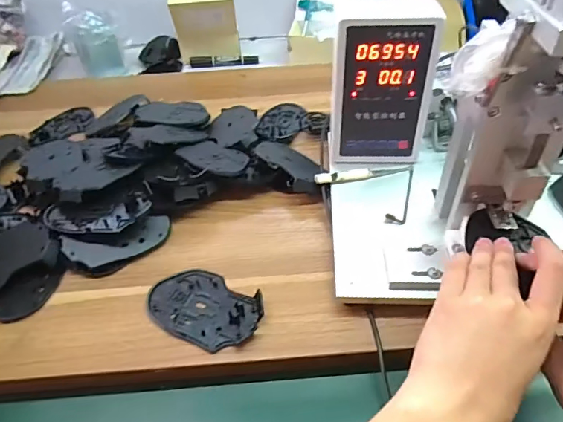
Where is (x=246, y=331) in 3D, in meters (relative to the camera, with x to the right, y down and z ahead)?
(-0.032, 0.112, 0.401)

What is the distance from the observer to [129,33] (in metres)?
0.953

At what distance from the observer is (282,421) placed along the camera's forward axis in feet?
1.208

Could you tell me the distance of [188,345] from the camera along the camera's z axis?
0.393 m

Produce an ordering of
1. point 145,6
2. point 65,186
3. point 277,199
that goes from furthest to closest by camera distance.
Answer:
point 145,6 → point 277,199 → point 65,186

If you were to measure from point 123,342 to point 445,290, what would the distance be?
287 mm

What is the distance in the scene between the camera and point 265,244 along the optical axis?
487mm

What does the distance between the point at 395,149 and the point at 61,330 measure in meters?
0.413

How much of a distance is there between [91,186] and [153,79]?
1.385ft

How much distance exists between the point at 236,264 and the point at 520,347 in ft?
0.912

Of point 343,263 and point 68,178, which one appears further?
point 68,178

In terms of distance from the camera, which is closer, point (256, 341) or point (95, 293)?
point (256, 341)

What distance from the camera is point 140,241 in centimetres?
48.0

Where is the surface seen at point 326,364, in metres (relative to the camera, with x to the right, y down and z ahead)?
(0.040, 0.137, 0.386)

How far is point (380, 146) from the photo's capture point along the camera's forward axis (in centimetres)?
52.3

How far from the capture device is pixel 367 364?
378mm

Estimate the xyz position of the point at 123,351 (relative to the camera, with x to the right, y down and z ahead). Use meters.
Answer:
(-0.145, 0.128, 0.394)

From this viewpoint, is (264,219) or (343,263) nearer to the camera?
(343,263)

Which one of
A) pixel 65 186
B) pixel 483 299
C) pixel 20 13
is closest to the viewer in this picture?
pixel 483 299

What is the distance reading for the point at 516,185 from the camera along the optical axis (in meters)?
0.342

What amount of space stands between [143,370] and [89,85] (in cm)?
64.6

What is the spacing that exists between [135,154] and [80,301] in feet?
0.651

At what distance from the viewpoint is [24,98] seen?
796 millimetres
